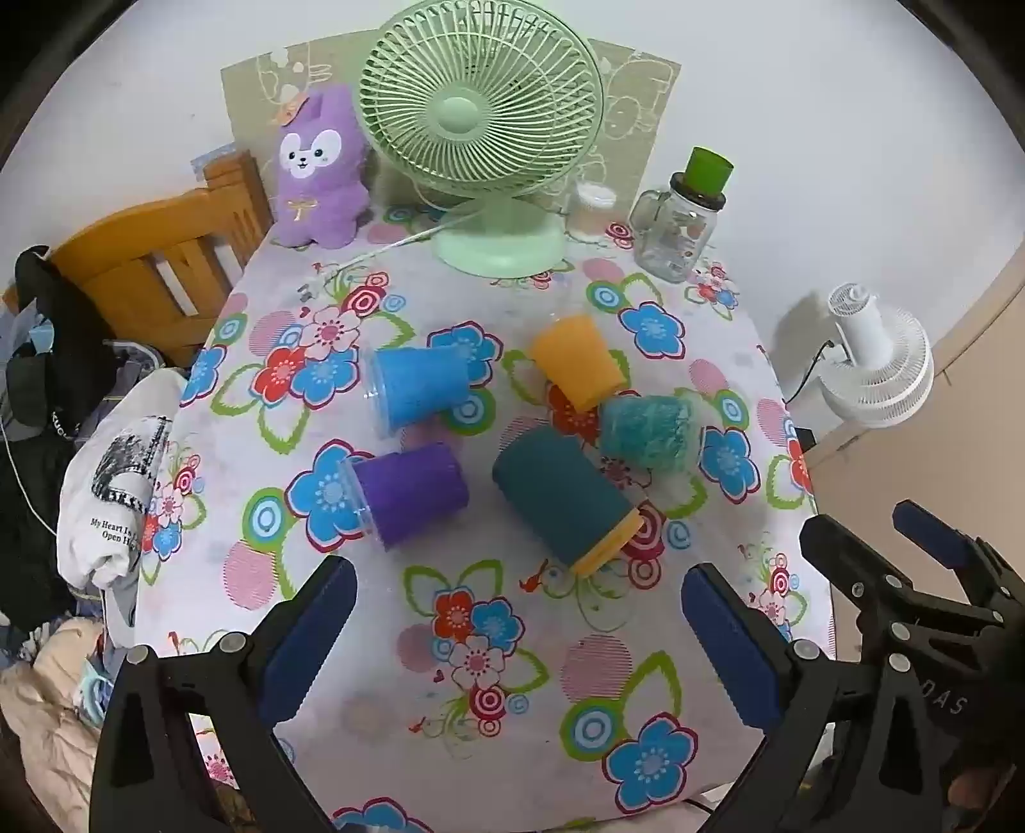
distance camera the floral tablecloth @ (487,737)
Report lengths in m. 0.236
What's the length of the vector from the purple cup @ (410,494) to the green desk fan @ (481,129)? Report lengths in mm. 286
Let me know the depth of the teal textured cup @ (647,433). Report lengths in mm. 301
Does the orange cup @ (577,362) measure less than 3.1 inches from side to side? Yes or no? Yes
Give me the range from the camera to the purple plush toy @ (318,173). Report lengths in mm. 344
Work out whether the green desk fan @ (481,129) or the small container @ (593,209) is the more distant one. small container
